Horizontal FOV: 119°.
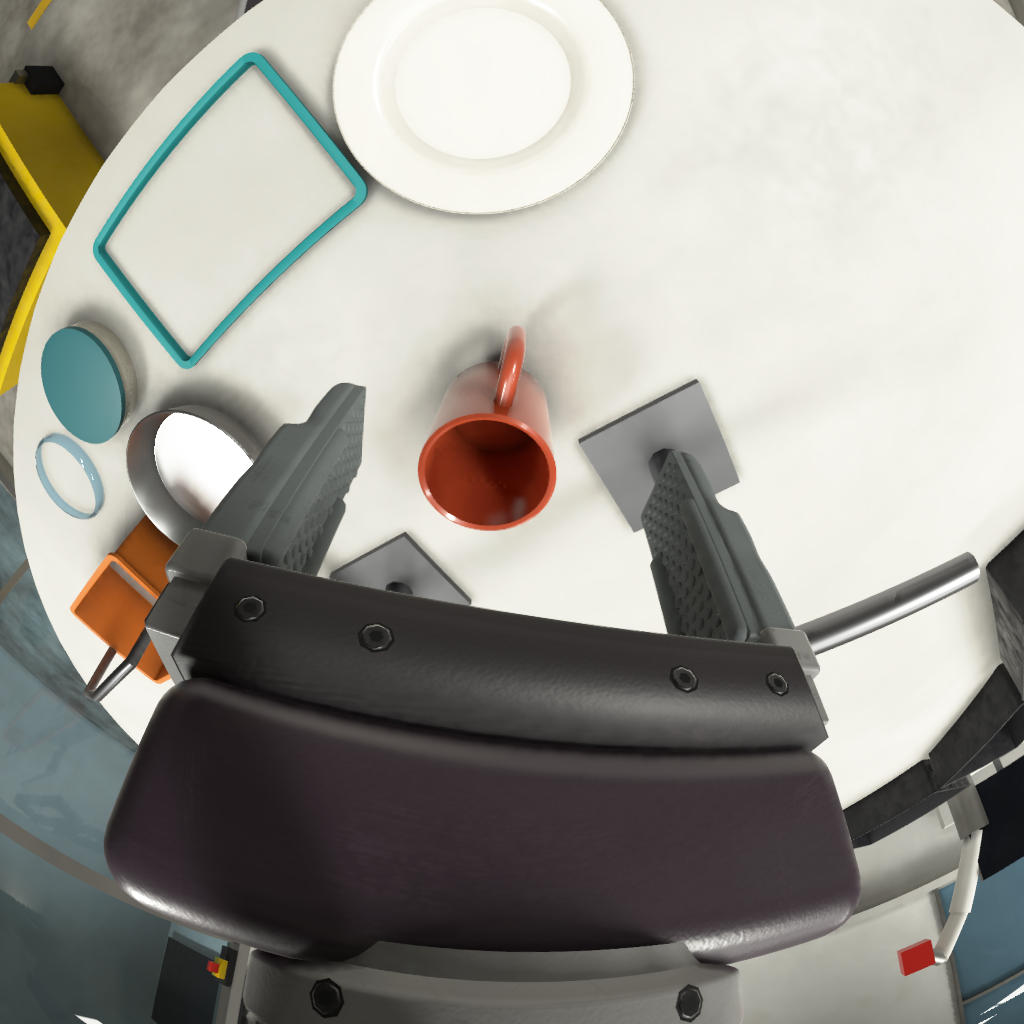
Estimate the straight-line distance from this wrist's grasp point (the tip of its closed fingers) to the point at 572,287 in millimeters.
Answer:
198

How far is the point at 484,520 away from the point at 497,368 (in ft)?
0.334

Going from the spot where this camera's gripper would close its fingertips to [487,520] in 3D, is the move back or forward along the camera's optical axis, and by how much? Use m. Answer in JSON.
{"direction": "forward", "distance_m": 0.154}

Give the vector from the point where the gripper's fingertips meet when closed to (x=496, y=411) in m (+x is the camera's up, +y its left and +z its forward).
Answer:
(0.036, 0.009, 0.108)

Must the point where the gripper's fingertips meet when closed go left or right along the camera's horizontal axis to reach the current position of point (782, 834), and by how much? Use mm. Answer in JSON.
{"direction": "right", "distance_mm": 33}

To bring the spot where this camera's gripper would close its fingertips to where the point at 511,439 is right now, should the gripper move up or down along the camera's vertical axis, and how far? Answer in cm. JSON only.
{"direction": "up", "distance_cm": 3.6}

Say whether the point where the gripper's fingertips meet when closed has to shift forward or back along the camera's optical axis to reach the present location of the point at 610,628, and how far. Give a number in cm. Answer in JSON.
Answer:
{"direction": "back", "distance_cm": 8.2}

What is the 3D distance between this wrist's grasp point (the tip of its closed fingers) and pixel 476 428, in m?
0.215

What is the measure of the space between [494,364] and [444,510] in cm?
10.7

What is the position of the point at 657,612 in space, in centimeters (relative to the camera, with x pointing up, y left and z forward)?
(-10.2, -14.8, 47.9)

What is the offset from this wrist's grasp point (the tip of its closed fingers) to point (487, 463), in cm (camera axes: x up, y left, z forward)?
(1.7, 1.8, 20.6)

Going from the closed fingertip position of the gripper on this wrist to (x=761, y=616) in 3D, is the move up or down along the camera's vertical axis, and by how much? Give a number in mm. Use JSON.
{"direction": "down", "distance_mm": 40}

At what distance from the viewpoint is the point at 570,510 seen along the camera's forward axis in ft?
1.331

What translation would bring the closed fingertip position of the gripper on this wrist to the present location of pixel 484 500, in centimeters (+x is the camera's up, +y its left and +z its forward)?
(-1.0, 1.9, 17.1)

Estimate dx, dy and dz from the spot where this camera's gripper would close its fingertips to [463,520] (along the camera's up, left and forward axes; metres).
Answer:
(-0.023, 0.030, 0.149)

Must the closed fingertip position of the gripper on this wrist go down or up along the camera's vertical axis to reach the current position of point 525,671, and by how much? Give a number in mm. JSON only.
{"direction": "down", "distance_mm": 39}

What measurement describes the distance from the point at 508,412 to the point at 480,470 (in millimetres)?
92

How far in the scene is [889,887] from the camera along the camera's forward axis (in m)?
1.878

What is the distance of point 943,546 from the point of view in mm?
422

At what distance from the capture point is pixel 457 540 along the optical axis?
428 millimetres
